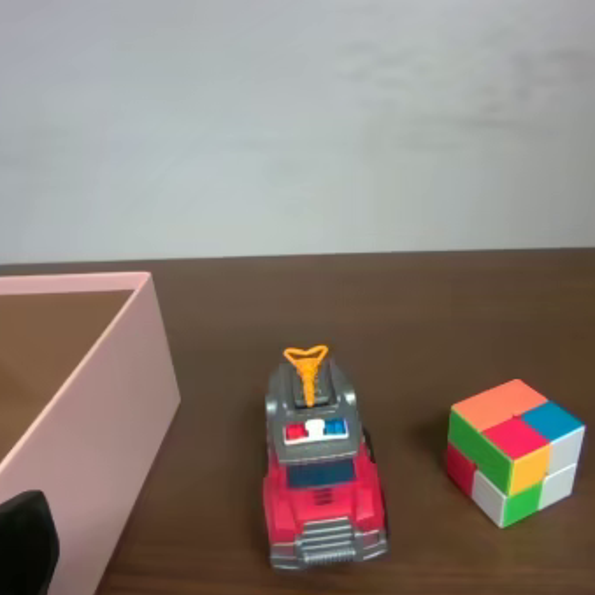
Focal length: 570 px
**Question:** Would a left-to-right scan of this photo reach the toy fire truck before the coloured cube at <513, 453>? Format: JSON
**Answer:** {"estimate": "yes"}

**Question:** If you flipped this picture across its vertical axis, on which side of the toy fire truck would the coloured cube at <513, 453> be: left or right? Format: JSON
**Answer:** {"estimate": "left"}

